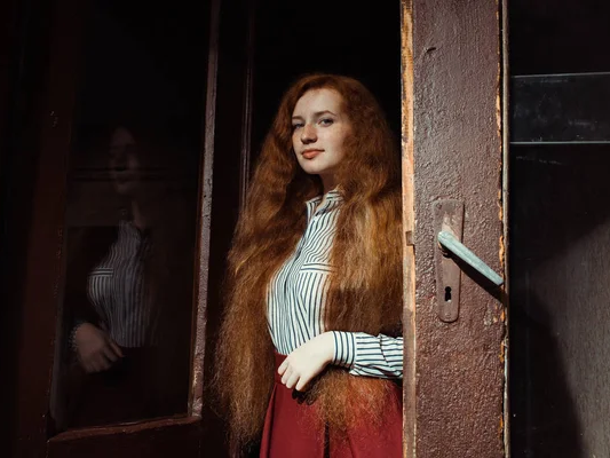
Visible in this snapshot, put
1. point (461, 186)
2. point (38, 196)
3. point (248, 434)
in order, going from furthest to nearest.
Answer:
point (248, 434), point (38, 196), point (461, 186)

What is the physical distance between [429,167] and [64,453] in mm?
989

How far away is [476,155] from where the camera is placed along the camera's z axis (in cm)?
116

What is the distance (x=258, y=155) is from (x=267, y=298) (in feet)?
1.73

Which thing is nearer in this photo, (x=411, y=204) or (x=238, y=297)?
(x=411, y=204)

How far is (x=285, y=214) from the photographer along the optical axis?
5.93 ft

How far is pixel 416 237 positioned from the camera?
116 centimetres

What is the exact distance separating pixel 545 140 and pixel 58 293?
1122 mm

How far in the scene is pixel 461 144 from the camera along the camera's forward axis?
1.17m

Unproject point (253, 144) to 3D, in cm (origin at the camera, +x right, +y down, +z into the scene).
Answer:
(-16, -26, 194)

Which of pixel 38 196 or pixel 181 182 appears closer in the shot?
pixel 38 196

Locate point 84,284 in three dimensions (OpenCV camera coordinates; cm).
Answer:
(-54, 14, 153)

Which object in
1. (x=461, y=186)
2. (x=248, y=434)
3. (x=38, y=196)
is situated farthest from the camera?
(x=248, y=434)

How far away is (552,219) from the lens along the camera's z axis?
1.31 m

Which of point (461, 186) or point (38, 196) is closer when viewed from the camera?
point (461, 186)

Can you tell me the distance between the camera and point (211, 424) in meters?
1.68

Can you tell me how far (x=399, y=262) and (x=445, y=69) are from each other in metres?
0.50

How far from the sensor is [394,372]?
143 cm

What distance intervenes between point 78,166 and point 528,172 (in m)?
1.04

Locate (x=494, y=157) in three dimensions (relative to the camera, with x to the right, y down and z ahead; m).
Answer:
(0.35, -0.13, 1.15)

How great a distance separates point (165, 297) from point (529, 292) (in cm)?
95

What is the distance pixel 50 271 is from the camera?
1375mm

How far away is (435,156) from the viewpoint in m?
1.17
